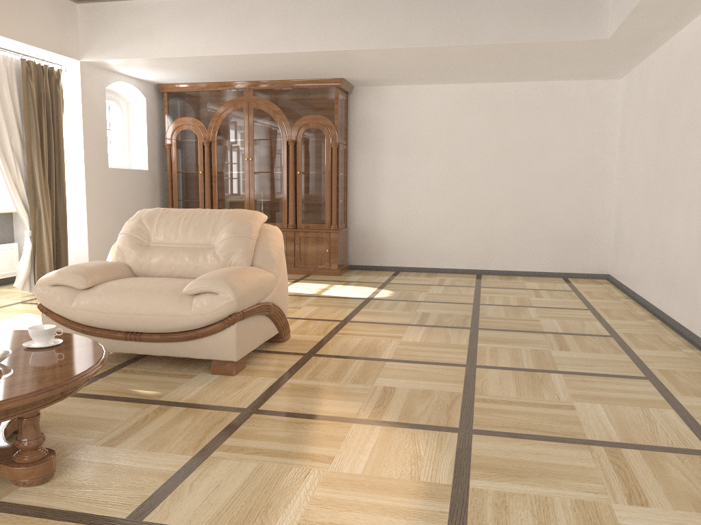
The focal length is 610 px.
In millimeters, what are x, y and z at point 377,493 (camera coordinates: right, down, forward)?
(93, 800, 2095)

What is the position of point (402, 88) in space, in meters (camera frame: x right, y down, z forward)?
(0.64, -2.13, 7.43)

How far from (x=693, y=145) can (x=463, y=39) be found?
207 cm

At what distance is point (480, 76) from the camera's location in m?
6.82

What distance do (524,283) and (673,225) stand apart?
2.19 m

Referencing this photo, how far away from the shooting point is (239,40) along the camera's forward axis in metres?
5.74

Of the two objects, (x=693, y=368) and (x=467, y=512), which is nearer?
(x=467, y=512)

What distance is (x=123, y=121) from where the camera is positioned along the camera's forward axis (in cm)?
728

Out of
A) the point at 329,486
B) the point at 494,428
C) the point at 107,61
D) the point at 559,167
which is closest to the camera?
the point at 329,486

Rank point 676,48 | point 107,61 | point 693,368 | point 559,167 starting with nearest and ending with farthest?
point 693,368, point 676,48, point 107,61, point 559,167

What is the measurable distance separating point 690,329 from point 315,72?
14.6 feet

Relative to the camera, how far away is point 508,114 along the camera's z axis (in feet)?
23.6

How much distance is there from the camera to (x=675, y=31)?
4.80 meters

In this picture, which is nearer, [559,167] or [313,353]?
[313,353]

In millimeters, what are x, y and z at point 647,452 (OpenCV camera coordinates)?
(1193, 766, 2440)

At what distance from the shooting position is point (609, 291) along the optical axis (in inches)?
248

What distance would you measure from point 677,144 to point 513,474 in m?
3.61

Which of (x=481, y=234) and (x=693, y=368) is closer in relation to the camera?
(x=693, y=368)

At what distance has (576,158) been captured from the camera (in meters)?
7.09

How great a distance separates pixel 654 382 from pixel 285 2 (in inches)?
175

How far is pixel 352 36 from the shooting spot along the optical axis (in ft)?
18.1

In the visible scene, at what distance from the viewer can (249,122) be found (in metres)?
7.32

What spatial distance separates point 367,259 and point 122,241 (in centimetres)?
411
